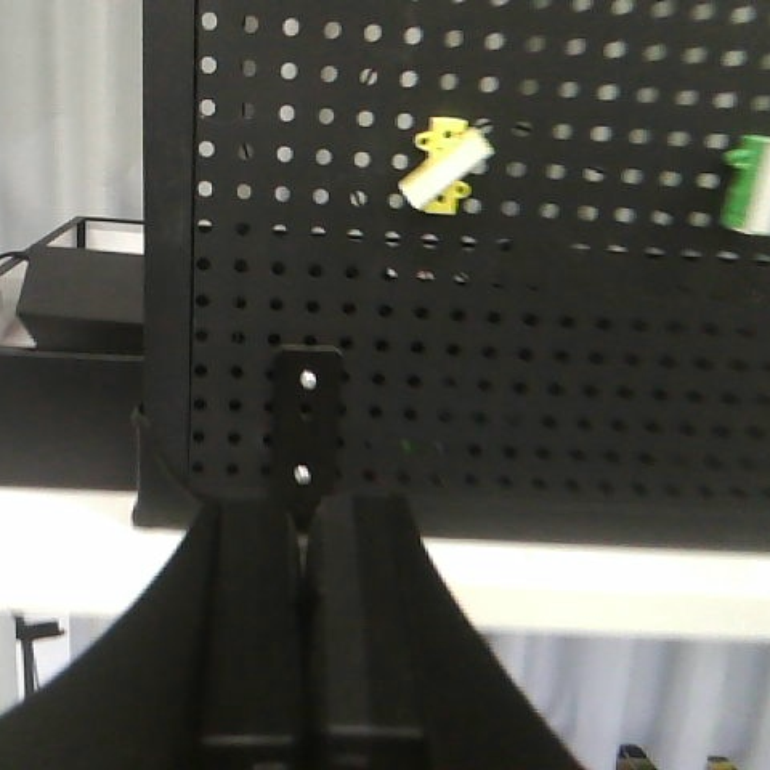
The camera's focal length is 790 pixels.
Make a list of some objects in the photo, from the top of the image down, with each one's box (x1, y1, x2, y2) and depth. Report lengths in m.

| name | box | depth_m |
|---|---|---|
| yellow pegboard holder | [414, 116, 472, 215] | 0.313 |
| black metal bracket | [271, 346, 343, 531] | 0.350 |
| black metal bracket | [132, 407, 202, 529] | 0.366 |

